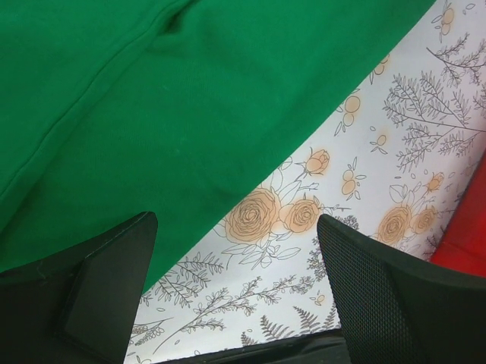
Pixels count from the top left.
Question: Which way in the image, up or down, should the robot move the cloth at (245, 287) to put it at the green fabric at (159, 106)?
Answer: up

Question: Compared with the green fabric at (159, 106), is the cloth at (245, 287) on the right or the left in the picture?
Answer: right

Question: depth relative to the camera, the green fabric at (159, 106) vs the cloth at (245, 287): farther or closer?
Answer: closer

